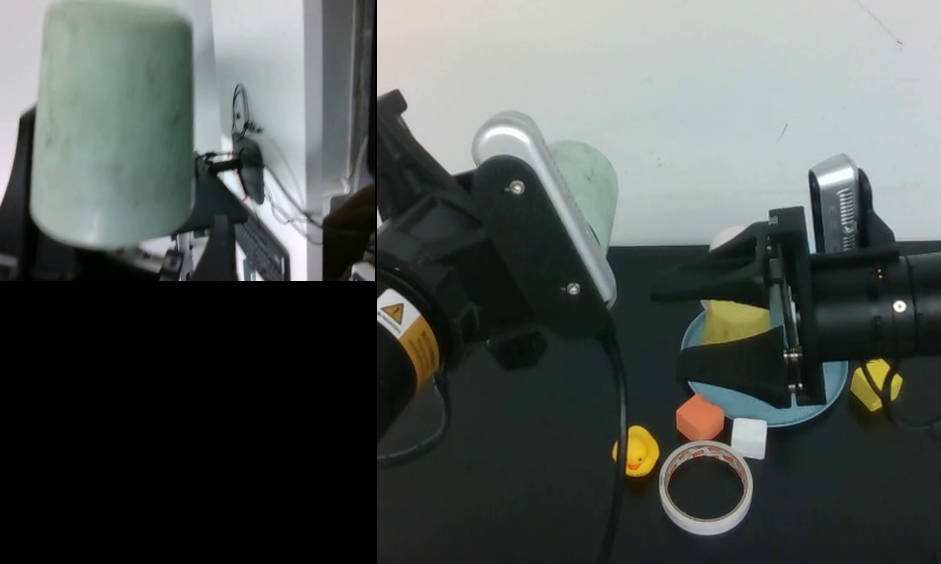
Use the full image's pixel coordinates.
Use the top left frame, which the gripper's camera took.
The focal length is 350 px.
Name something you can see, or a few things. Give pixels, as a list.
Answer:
- cup (111, 129)

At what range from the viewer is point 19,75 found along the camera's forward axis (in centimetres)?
79.3

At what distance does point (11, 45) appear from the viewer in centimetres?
78.0

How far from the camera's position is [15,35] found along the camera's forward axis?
0.777m

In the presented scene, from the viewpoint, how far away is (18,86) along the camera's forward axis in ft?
2.613
